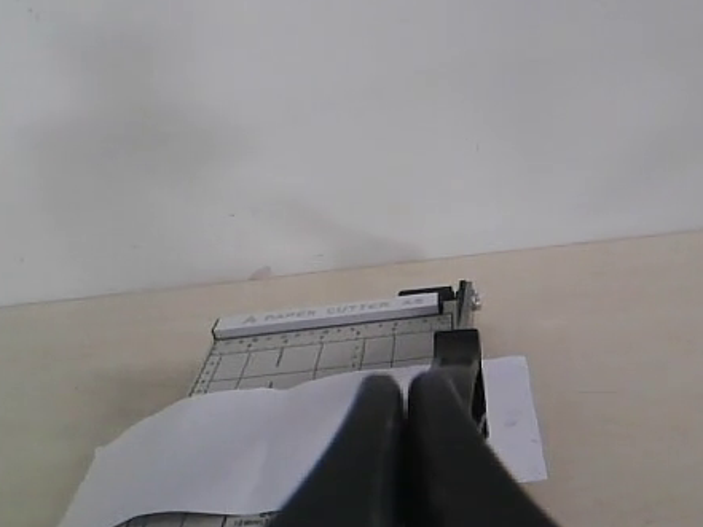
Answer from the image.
[INFO] lens-to-surface at (490,284) distance (cm): 64.6
[INFO] which farther the surface at (338,284) or the surface at (367,473): surface at (338,284)
[INFO] est. distance the surface at (93,381) to the surface at (367,473) (cm): 59.0
